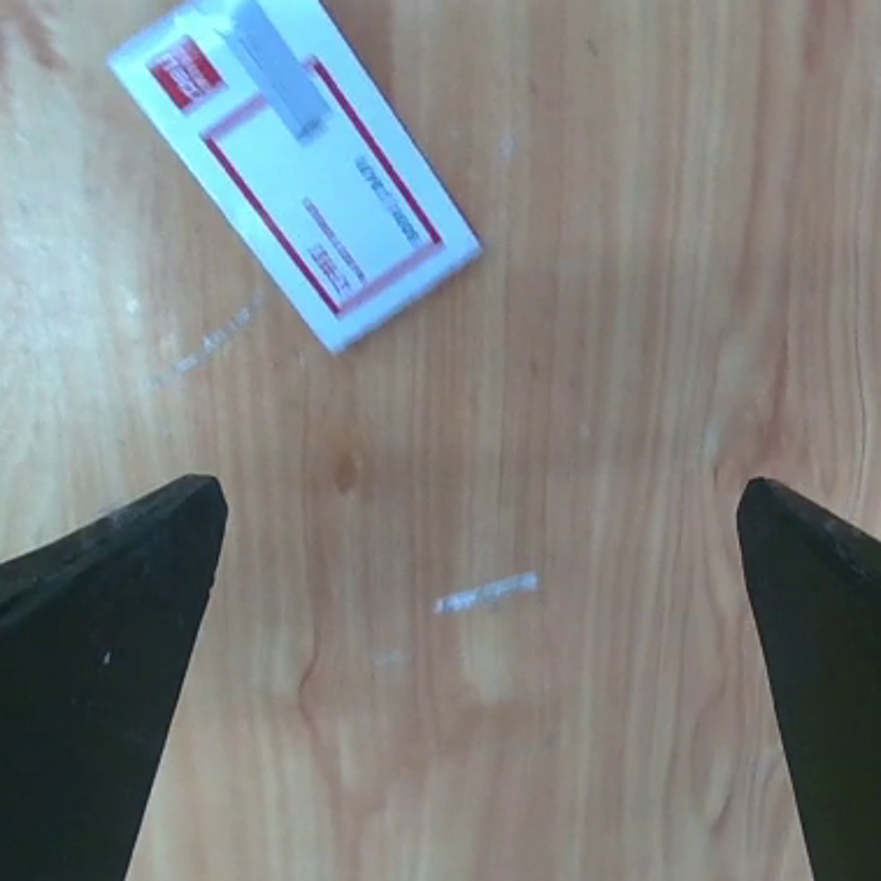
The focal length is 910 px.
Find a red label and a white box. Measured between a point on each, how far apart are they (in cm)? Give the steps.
Red label: at (184, 73), depth ≈ 16.5 cm
White box: at (247, 75), depth ≈ 16.7 cm
Difference across the image ≈ 1.1 cm
Depth difference = 16.7 - 16.5 = 0.2 cm
Straight-line distance = √(difference across the image² + depth difference²) = √(1.1² + 0.2²) = 1.1 cm
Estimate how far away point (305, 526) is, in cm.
21.1
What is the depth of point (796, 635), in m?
0.122
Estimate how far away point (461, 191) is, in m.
0.194
